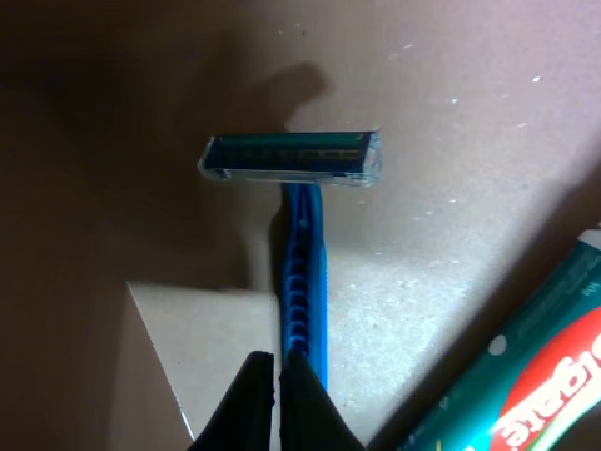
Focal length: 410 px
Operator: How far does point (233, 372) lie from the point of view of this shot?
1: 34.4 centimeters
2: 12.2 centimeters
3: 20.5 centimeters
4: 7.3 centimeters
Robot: 2
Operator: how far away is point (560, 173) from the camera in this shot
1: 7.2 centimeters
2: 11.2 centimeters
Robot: 2
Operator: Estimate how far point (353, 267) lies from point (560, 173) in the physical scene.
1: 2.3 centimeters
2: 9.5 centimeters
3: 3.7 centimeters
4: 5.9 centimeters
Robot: 4
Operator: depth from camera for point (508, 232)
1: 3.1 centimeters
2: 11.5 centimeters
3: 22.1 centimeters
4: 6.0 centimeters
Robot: 2
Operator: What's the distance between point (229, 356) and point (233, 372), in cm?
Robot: 0.6 centimeters
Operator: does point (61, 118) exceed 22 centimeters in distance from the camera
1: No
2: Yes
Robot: 1
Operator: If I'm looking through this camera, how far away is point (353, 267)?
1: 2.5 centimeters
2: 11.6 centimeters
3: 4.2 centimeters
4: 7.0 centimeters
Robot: 2
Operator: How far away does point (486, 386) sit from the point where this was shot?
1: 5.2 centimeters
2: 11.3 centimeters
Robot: 2
